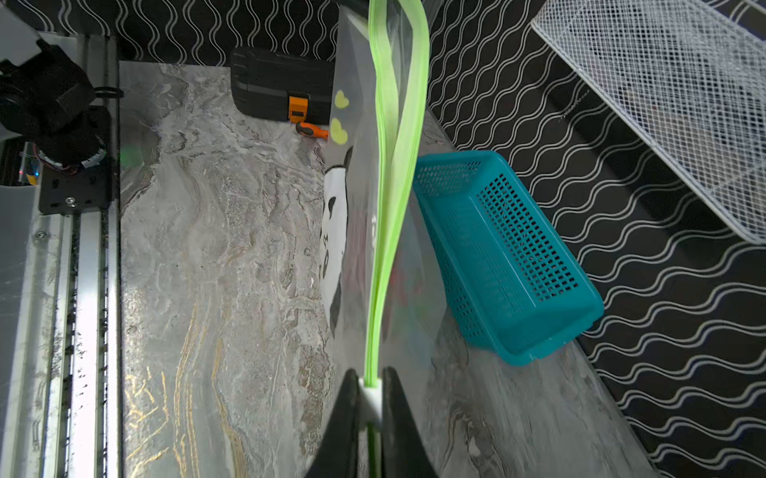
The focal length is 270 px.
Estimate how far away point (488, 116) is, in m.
0.680
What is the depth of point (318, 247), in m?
0.469
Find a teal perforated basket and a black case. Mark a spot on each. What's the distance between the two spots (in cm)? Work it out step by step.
Teal perforated basket: pixel (522, 296), depth ~ 55.6 cm
Black case: pixel (272, 77), depth ~ 54.1 cm
Offset in the image plane ~ 66.2 cm
Depth offset = 55.6 - 54.1 = 1.5 cm
Total distance = sqrt(offset in the image plane**2 + depth offset**2) = sqrt(66.2**2 + 1.5**2) = 66.2 cm
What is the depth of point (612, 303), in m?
0.521
